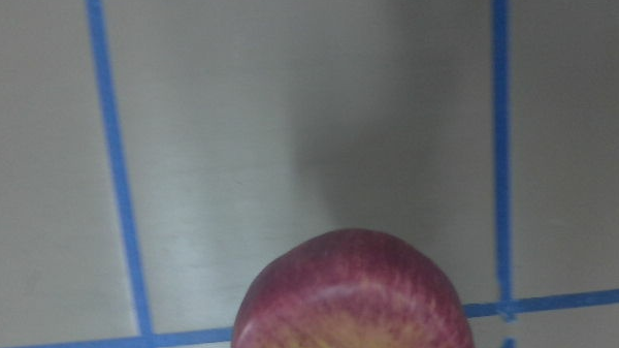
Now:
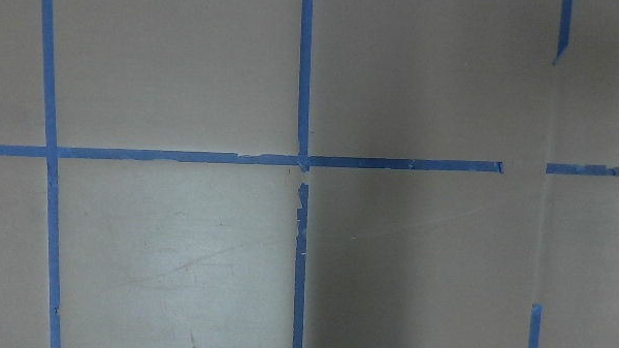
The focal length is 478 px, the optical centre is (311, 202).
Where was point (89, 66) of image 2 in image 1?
[186, 220]
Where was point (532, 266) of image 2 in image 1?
out of view
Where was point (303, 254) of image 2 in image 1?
out of view
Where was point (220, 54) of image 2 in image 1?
[372, 175]
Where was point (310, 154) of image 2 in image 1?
[514, 297]
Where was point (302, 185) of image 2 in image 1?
[506, 341]
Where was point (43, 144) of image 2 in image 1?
[138, 332]
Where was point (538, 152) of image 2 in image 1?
out of view
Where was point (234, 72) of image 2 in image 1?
[396, 198]
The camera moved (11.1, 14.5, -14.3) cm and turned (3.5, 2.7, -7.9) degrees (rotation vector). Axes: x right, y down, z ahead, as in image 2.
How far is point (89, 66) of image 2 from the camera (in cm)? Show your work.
Match in image 1: (186, 220)
Lens distortion: small
Without the rotation = (186, 220) rotated by (-3.5, -2.7, 7.9) degrees = (158, 230)
Parallax in y = 230 - 66 = 164 px
Pixels from centre = 230 - 202 = 28 px
Depth = (focal length * move down - pixels from centre * move ahead) / parallax = (478 * 14.5 - 28 * (-14.3)) / 164 = (6931 - (-400.4)) / 164 = 7331.4 / 164 = 44.7 cm
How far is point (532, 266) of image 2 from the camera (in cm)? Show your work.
Match in image 1: out of view, so can't triangulate
Depth by eye ~ 47.9 cm
